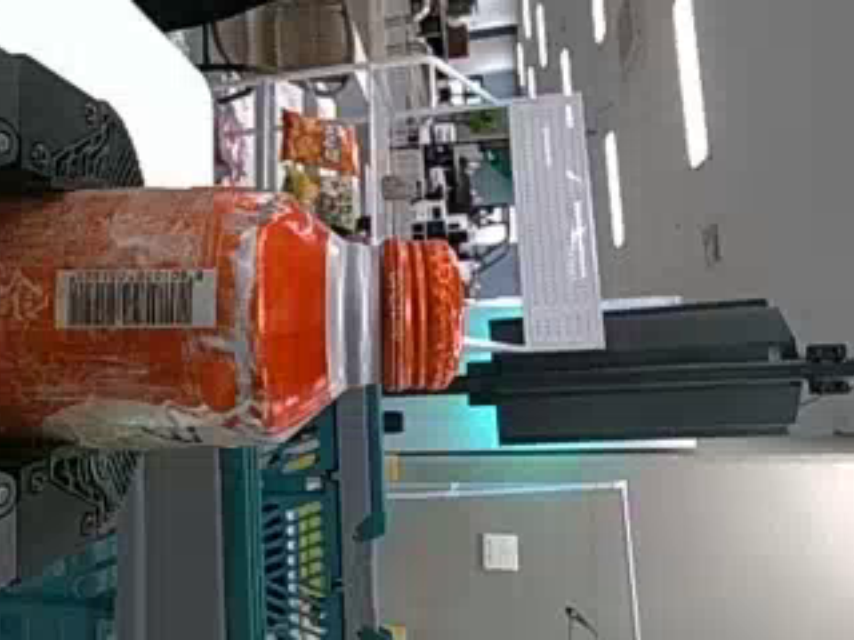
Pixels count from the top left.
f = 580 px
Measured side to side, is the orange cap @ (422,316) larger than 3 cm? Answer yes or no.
No.

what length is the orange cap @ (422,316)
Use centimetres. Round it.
4

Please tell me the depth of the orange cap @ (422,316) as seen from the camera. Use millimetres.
142

